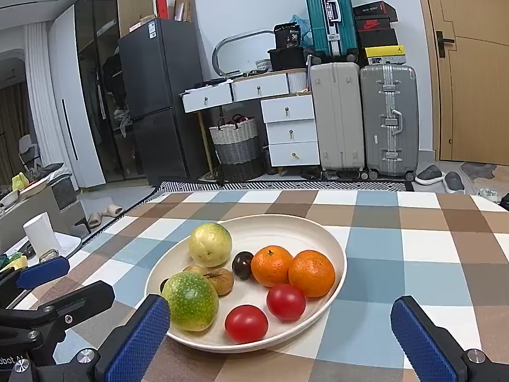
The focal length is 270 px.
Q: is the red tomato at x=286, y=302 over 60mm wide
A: no
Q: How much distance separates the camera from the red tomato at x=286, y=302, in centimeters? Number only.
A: 20.1
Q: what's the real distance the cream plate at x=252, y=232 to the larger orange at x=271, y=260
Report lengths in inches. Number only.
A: 3.9
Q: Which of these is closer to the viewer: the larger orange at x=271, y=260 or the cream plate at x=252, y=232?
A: larger orange
